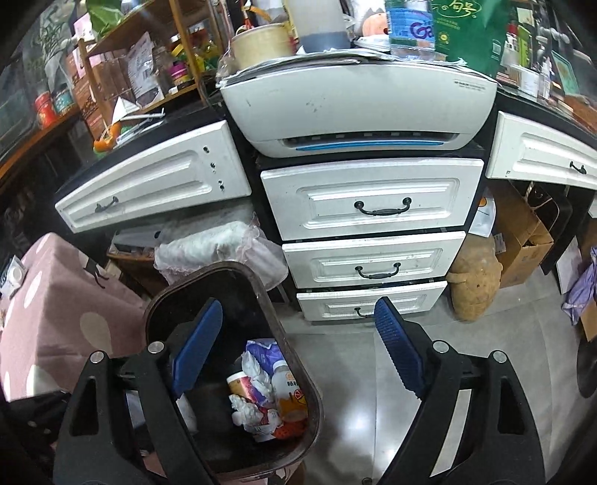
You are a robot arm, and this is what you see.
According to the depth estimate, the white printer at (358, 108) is 25.9 centimeters from the camera.
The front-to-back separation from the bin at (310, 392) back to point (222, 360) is 26.2 centimeters.
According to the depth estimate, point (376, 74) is 21.4 centimeters from the camera.
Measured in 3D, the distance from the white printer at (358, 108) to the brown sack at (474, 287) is 64.2 centimeters.
